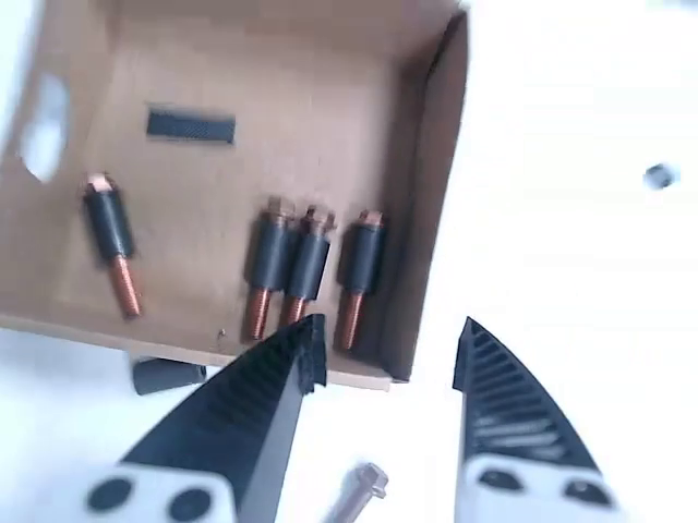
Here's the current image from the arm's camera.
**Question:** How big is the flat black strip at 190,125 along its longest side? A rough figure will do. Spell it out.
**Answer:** five centimetres

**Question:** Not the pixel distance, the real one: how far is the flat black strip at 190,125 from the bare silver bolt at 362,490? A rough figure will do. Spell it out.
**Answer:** twenty-two centimetres

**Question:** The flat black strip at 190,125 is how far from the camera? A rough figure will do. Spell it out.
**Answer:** twenty-seven centimetres

